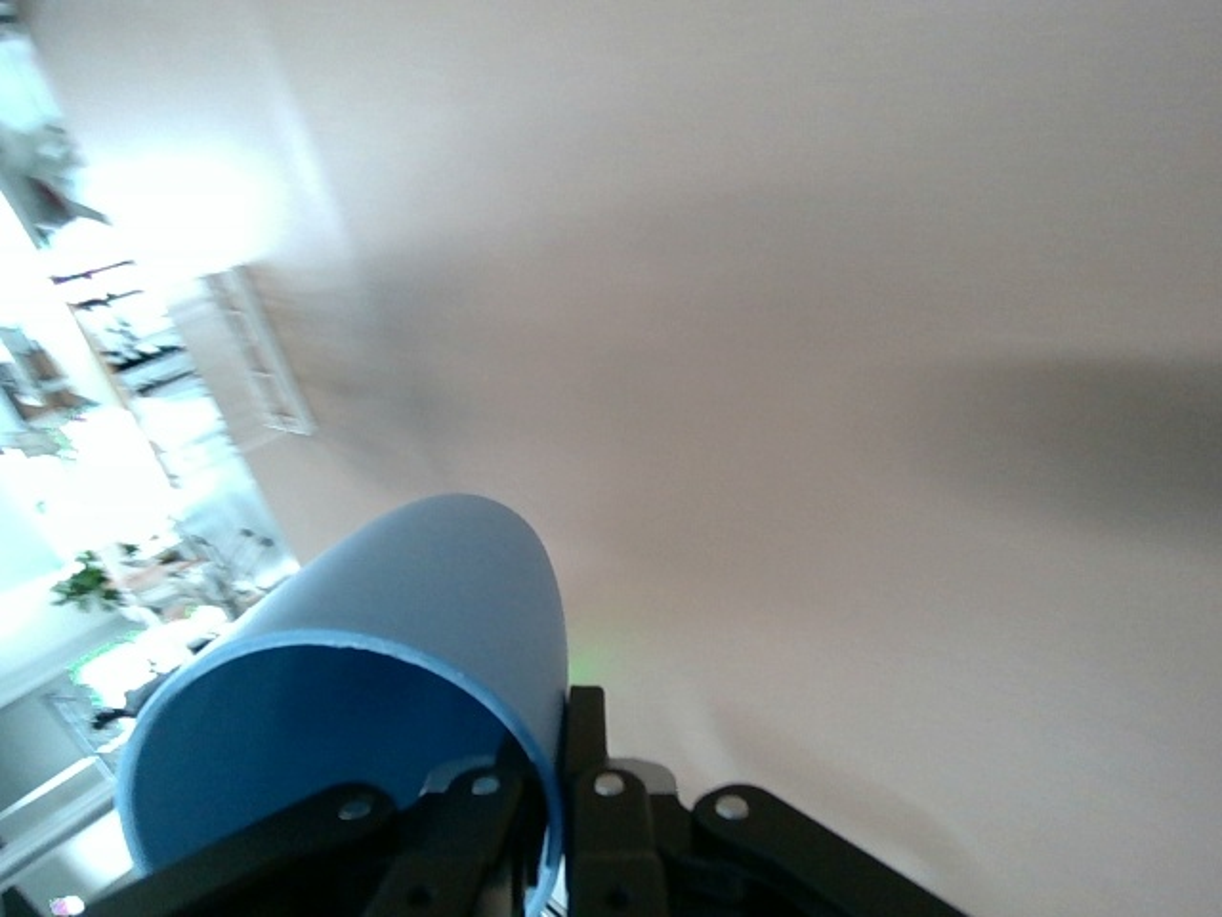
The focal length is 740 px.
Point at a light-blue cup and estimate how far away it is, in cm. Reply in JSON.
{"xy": [371, 686], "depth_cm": 19.8}
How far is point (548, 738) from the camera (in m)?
0.128
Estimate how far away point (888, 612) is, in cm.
42.6
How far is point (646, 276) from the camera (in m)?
0.436
